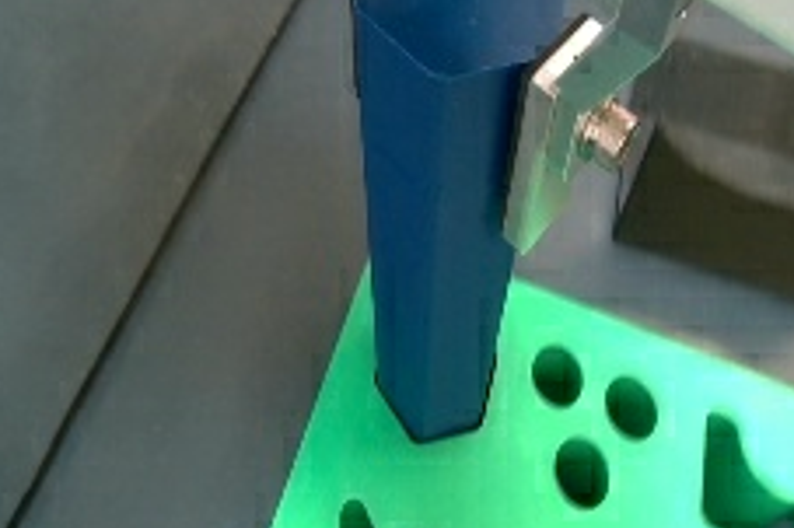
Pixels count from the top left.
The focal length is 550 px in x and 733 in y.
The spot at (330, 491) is 5.0 cm above the table.
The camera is 27.4 cm above the table.
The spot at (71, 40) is 7.9 cm above the table.
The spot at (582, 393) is 5.1 cm above the table.
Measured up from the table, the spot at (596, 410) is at 5.1 cm.
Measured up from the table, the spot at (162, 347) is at 0.0 cm.
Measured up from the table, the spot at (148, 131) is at 3.3 cm.
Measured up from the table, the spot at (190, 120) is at 1.8 cm.
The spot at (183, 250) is 0.0 cm above the table.
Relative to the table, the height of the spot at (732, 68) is 3.2 cm.
